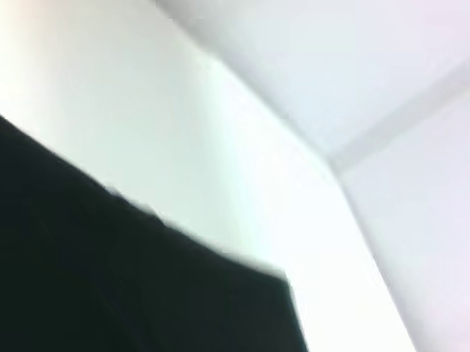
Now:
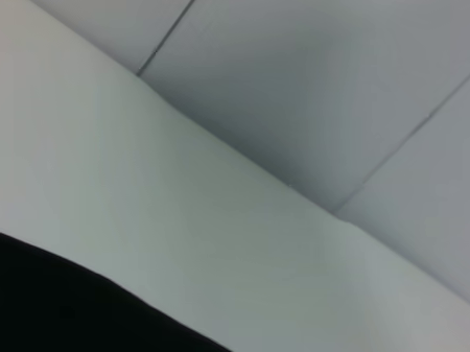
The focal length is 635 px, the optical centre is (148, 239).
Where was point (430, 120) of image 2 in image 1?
out of view
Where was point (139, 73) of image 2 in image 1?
out of view
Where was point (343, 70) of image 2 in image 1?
out of view
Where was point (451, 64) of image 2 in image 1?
out of view
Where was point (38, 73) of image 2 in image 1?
out of view
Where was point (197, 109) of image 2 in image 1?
out of view
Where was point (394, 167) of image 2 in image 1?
[270, 16]
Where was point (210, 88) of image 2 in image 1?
out of view
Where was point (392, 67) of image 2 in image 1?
out of view
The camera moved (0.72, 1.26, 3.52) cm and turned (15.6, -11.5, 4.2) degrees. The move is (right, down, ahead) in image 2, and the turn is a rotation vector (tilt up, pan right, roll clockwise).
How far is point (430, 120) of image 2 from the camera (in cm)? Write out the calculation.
In image 1: out of view, so can't triangulate
Estimated depth ≈ 84.8 cm
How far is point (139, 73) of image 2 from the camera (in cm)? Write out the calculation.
In image 1: out of view, so can't triangulate
Estimated depth ≈ 83.4 cm
